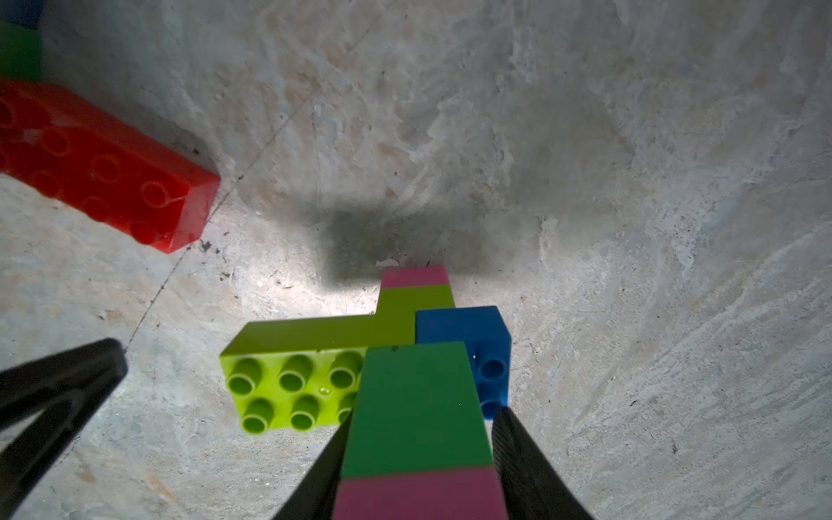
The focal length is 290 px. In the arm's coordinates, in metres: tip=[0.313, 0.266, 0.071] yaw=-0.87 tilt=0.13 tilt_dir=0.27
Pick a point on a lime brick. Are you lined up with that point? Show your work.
Lime brick: at (292, 388)
Spot straight below the gripper: (419, 313)
Gap right in the picture ≈ -0.044 m
Gap up in the picture ≈ 0.008 m, after correcting for the viewing angle (in raw pixels, the point is below the landing spot)
Picture right, in the arm's axes = (cos(yaw), sin(yaw)) = (cos(-0.87), sin(-0.87)) = (0.645, -0.764)
Picture up, in the arm's axes = (-sin(yaw), cos(yaw)) = (0.764, 0.645)
Move = gap right × picture right + gap up × picture up = -0.044 × (0.645, -0.764) + 0.008 × (0.764, 0.645) = (-0.022, 0.039) m
Goal = tip + move = (0.313, 0.266) + (-0.022, 0.039) = (0.291, 0.305) m
Distance to move = √((-0.022)² + 0.039²) = 0.045 m
Lined up (within 0.02 m)? 0.045 ≥ 0.02, so no
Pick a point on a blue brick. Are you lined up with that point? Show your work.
Blue brick: at (467, 329)
Spot straight below the gripper: (419, 313)
Gap right in the picture ≈ 0.016 m
Gap up in the picture ≈ 0.023 m, after correcting for the viewing angle (in raw pixels, the point is below the landing spot)
Picture right, in the arm's axes = (cos(yaw), sin(yaw)) = (cos(-0.87), sin(-0.87)) = (0.645, -0.764)
Picture up, in the arm's axes = (-sin(yaw), cos(yaw)) = (0.764, 0.645)
Move = gap right × picture right + gap up × picture up = 0.016 × (0.645, -0.764) + 0.023 × (0.764, 0.645) = (0.028, 0.003) m
Goal = tip + move = (0.313, 0.266) + (0.028, 0.003) = (0.341, 0.269) m
Distance to move = √(0.028² + 0.003²) = 0.028 m
Lined up (within 0.02 m)? 0.028 ≥ 0.02, so no
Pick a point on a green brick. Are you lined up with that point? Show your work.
Green brick: at (419, 404)
Spot straight below the gripper: (419, 313)
Gap right in the picture ≈ -0.002 m
Gap up in the picture ≈ 0.024 m, after correcting for the viewing angle (in raw pixels, the point is below the landing spot)
Picture right, in the arm's axes = (cos(yaw), sin(yaw)) = (cos(-0.87), sin(-0.87)) = (0.645, -0.764)
Picture up, in the arm's axes = (-sin(yaw), cos(yaw)) = (0.764, 0.645)
Move = gap right × picture right + gap up × picture up = -0.002 × (0.645, -0.764) + 0.024 × (0.764, 0.645) = (0.017, 0.017) m
Goal = tip + move = (0.313, 0.266) + (0.017, 0.017) = (0.330, 0.283) m
Distance to move = √(0.017² + 0.017²) = 0.024 m
Lined up (within 0.02 m)? 0.024 ≥ 0.02, so no
